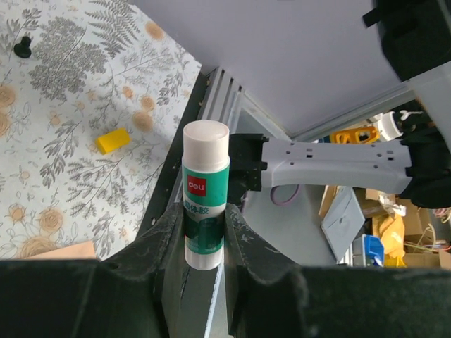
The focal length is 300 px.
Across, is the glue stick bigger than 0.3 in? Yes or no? yes
